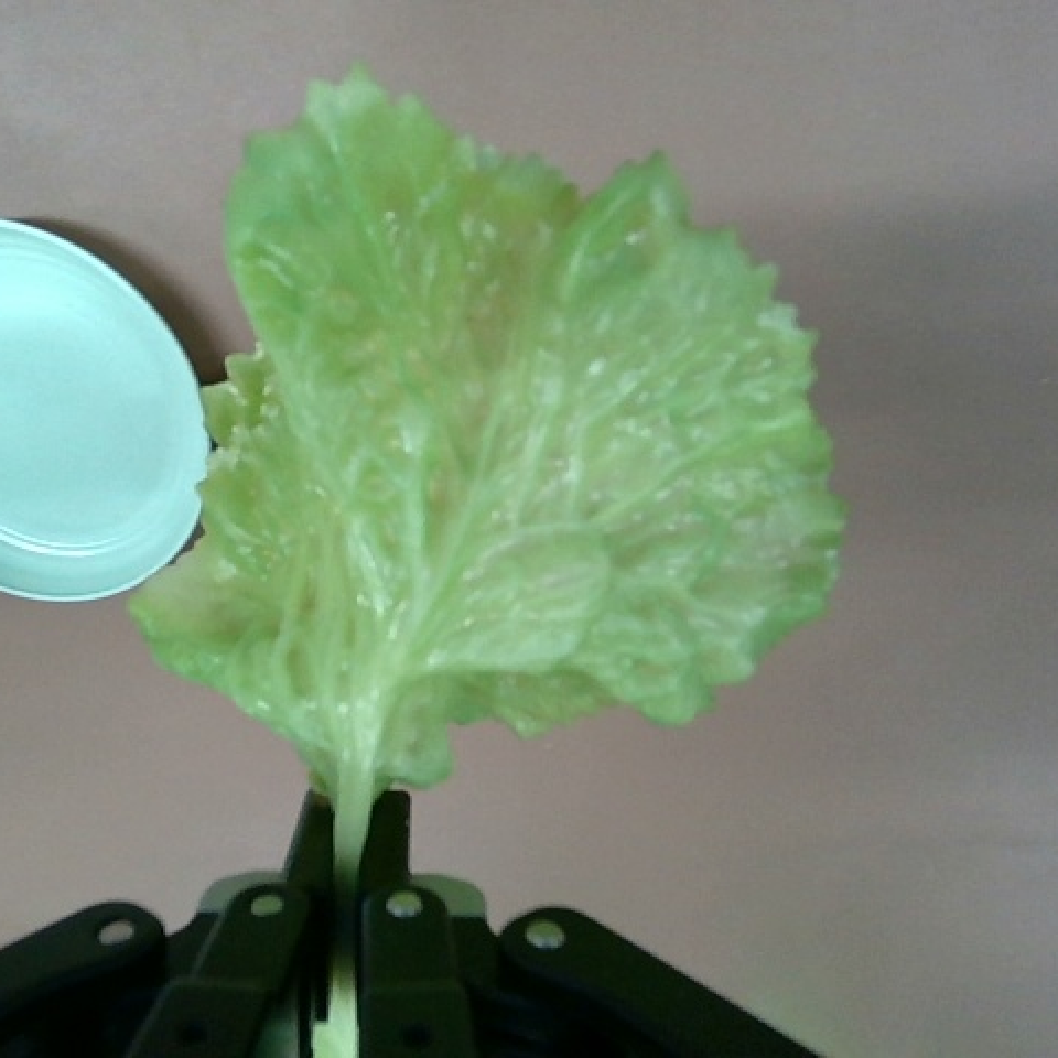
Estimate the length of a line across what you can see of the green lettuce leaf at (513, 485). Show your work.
Real span ~ 10.5 cm
Edges: (207, 413), (833, 562)
Apparent span = sqrt((833 - 207)**2 + (562 - 413)**2) = 643 px
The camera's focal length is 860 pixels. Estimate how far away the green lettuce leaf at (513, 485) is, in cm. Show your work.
Depth = focal length * real span / apparent span = 860 * 10.5 / 643 = 14.0 cm
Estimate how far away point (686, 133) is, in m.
0.35
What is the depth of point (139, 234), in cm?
39.9
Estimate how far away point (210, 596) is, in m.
0.15
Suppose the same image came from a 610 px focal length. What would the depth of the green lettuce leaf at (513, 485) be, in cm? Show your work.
Depth = focal length * real span / apparent span = 610 * 10.5 / 643 = 10.0 cm
